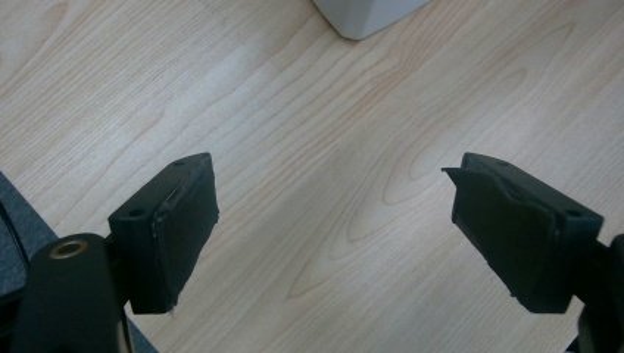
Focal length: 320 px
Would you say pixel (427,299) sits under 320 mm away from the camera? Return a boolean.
true
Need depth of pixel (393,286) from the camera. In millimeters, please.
181 mm
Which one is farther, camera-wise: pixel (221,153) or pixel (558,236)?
pixel (221,153)
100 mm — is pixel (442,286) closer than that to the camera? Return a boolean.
false
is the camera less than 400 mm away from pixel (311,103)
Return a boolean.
true
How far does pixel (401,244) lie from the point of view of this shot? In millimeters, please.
185 mm
